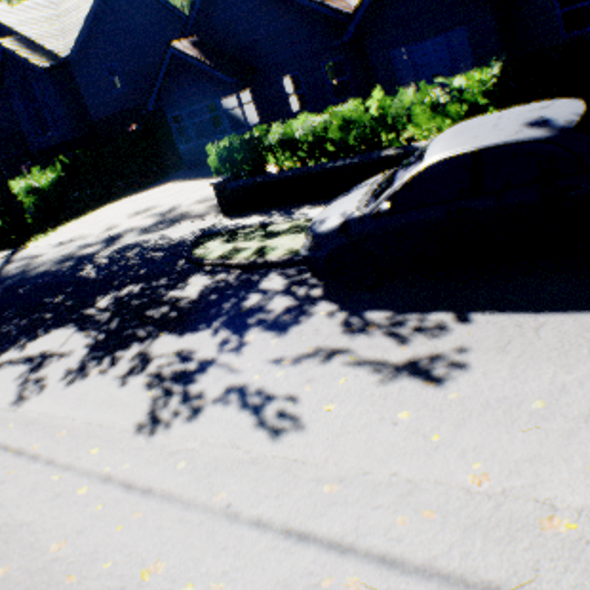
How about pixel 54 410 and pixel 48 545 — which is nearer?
pixel 48 545

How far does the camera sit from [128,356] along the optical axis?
344 inches

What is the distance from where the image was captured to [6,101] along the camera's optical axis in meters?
33.3

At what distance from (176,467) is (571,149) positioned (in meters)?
5.15

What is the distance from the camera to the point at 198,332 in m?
8.81

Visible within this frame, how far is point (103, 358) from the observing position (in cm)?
895

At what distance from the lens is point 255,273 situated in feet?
34.5

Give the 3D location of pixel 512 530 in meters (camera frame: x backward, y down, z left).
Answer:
(-4.21, 1.46, -1.34)

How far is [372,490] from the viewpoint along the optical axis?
4874mm

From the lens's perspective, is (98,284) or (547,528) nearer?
(547,528)

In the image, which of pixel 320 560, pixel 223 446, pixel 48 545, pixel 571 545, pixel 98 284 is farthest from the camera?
pixel 98 284

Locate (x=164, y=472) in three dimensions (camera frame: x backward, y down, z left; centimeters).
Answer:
(-583, 165, 126)

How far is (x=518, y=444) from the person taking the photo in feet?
16.1

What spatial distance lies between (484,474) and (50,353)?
294 inches

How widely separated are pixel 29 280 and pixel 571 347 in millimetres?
13569

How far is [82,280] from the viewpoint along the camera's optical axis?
13.7m

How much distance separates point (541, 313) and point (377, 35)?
53.0 ft

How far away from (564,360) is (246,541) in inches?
123

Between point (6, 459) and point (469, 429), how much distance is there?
5133mm

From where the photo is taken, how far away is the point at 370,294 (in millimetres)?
8255

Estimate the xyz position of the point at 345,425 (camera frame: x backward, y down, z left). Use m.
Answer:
(-5.72, 1.15, -0.42)

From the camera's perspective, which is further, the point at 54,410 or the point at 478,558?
the point at 54,410

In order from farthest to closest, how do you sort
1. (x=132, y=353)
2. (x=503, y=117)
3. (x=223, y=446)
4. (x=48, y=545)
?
(x=132, y=353) → (x=503, y=117) → (x=223, y=446) → (x=48, y=545)
